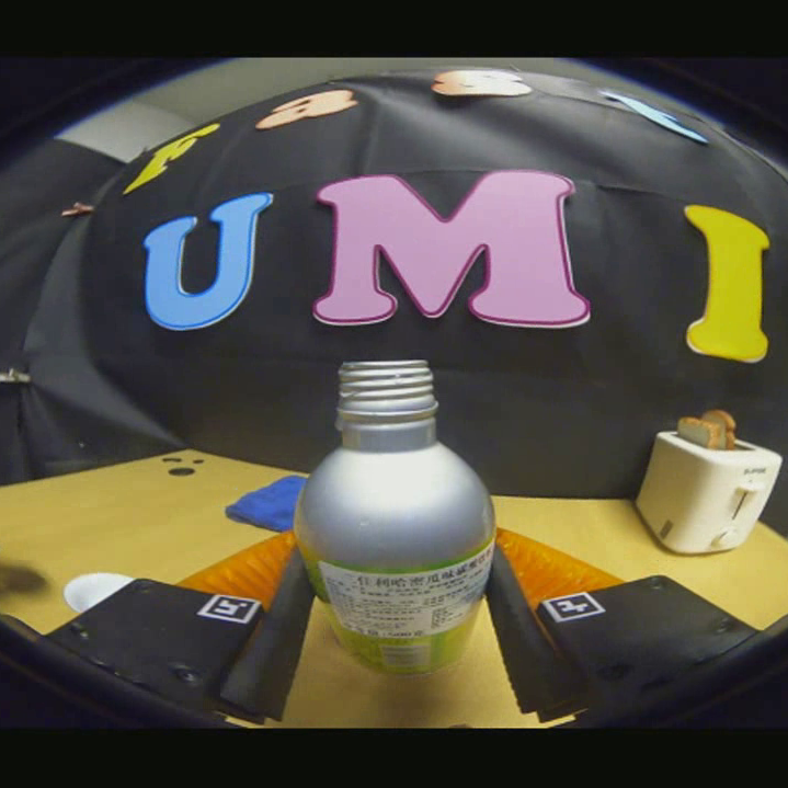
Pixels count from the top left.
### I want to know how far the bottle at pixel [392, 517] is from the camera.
Maybe 94 mm.

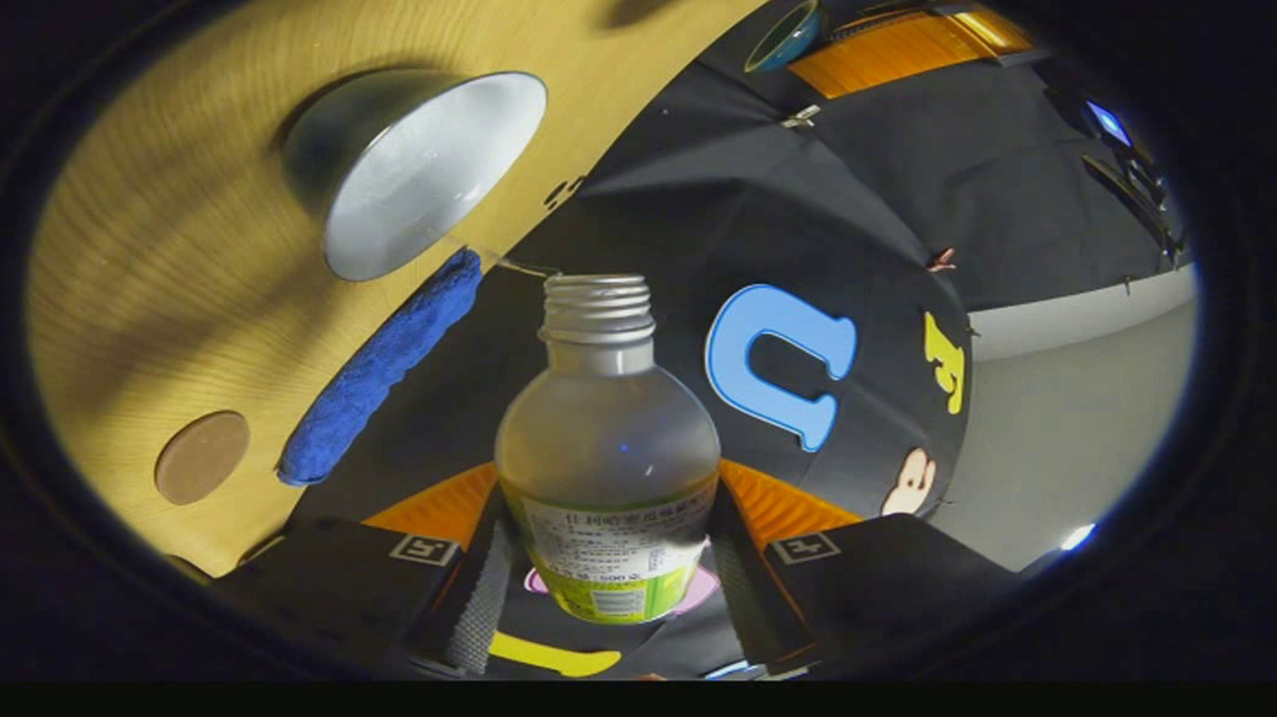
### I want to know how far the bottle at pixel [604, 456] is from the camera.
Maybe 94 mm.

